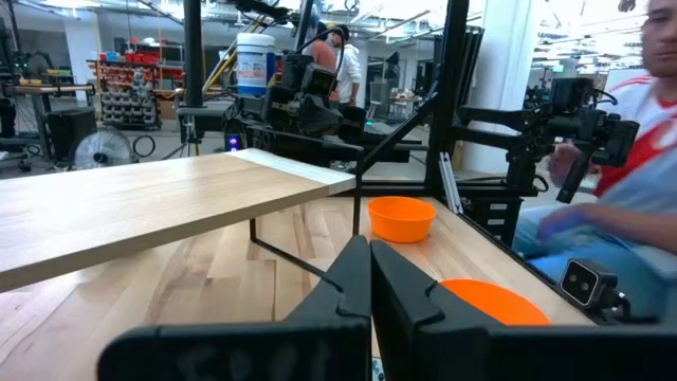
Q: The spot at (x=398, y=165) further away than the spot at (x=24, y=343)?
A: Yes.
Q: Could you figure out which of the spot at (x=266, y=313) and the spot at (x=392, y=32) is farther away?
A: The spot at (x=392, y=32).
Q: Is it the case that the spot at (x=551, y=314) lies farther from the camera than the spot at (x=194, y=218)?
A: Yes.
